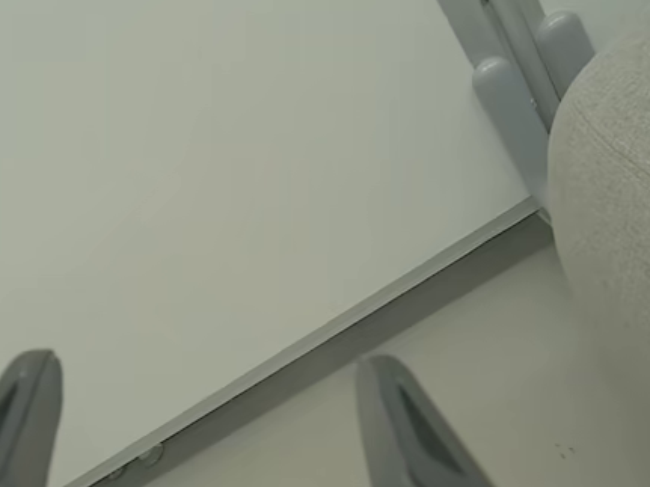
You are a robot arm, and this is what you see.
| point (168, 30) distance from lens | 27 in |
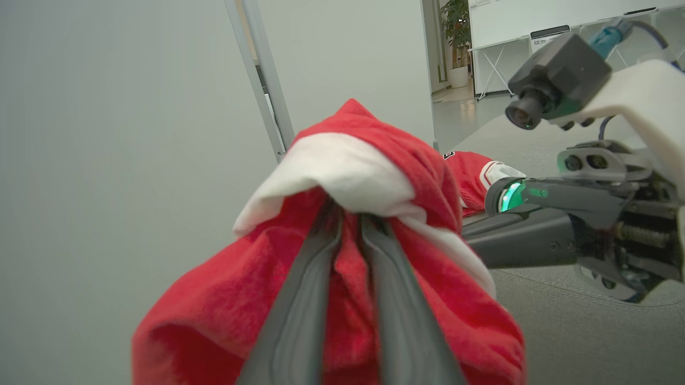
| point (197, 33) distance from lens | 22 in |
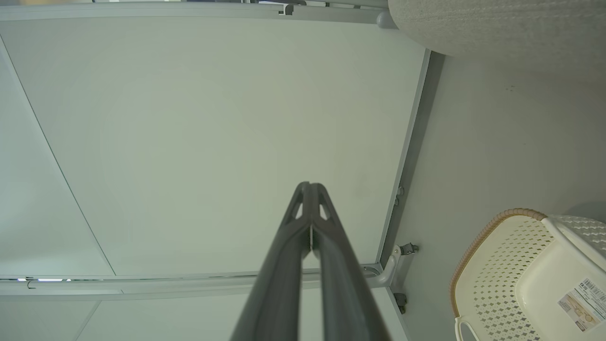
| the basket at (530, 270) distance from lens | 17 in |
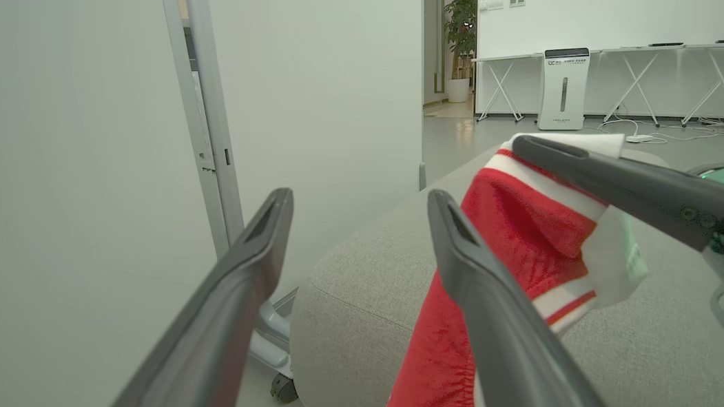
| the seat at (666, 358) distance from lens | 13 in |
